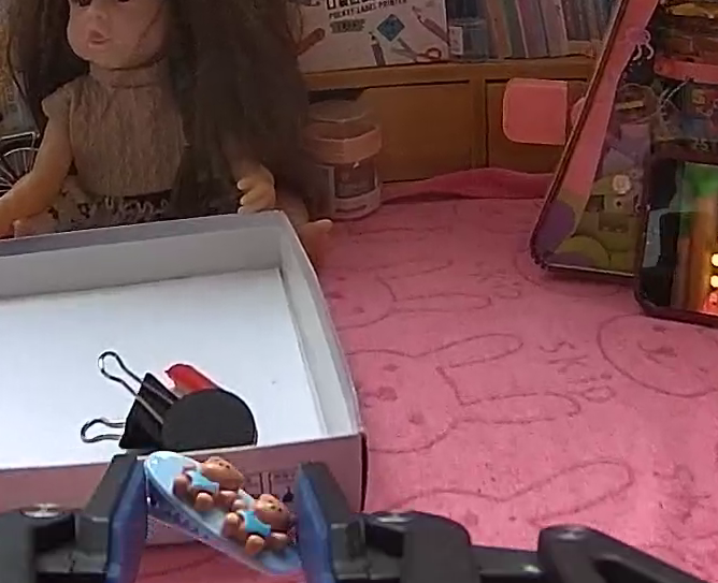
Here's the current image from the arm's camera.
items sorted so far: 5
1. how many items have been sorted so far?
5 items have been sorted so far.
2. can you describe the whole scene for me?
a black and blue gripper is holding a small blue clip with bears at the front edge of an open white box, which has a black binder clip and a couple of other small things inside. the box sits on a pink cloth, with a long-haired doll behind it. there's a jar with a pink lid and a wooden shelf in the back, and some shiny phone-like things on the right.
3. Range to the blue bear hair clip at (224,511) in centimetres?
12.8
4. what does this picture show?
a gripper holding a light blue hair clip with two little bears on it, in front of a white box on a pink cloth.
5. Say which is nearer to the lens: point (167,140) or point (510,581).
point (510,581)
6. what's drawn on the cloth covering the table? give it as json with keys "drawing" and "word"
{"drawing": "outlined bunnies with long ears", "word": "skip"}
